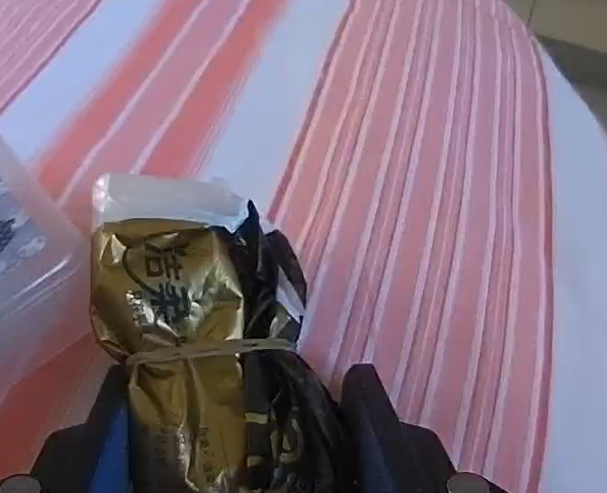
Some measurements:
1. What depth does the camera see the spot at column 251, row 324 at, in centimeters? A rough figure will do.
11 cm
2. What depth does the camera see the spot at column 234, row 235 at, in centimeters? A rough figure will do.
12 cm
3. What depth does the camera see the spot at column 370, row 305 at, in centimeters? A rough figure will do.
14 cm
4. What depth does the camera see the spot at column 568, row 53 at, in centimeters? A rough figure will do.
90 cm
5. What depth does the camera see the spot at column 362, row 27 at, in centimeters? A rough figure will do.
21 cm
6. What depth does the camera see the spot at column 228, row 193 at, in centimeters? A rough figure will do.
12 cm
